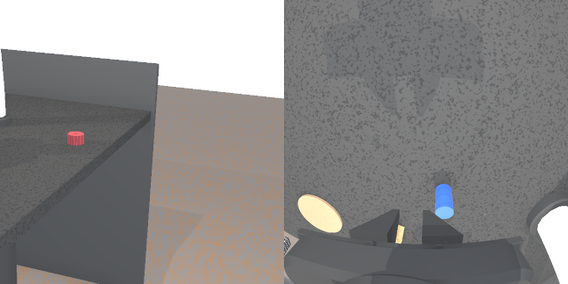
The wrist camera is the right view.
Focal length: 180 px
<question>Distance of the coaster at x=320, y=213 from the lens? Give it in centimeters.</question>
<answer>25.7 cm.</answer>
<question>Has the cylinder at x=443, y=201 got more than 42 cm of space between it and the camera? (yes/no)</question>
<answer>No.</answer>
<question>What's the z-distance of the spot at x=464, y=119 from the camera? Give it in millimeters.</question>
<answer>185 mm.</answer>
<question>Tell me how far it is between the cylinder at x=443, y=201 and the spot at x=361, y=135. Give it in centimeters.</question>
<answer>11.9 cm.</answer>
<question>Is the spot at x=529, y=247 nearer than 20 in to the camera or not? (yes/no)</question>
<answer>Yes.</answer>
